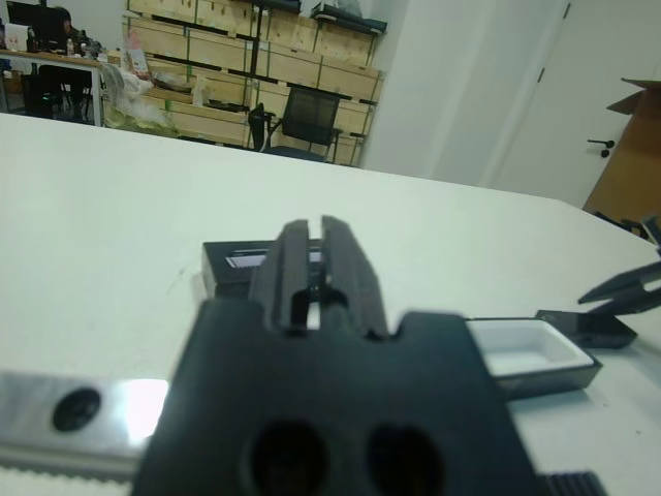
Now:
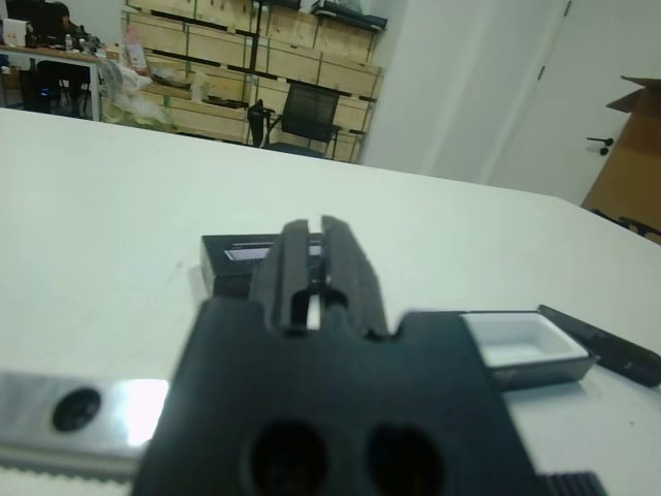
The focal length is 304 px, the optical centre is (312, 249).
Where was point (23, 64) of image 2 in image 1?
[24, 68]
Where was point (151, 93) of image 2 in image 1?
[152, 97]
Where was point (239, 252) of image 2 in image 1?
[240, 259]
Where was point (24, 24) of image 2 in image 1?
[25, 29]
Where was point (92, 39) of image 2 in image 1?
[93, 44]
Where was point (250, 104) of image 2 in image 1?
[251, 108]
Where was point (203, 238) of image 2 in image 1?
[205, 244]
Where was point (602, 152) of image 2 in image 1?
[603, 154]
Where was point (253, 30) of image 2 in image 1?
[253, 34]
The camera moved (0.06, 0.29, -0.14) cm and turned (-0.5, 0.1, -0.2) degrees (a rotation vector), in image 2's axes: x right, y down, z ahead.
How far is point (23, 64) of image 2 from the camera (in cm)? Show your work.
In image 1: (24, 68)
Lens distortion: too large to triangulate
Depth ≈ 241.8 cm
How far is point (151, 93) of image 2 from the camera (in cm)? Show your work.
In image 1: (152, 97)
Lens distortion: small
Corrected for the turn = (152, 97) rotated by (0.5, -0.1, 0.2) degrees = (151, 93)
Shift in x = 151 - 151 = 0 px, too small to triangulate
Depth ≈ 242.1 cm
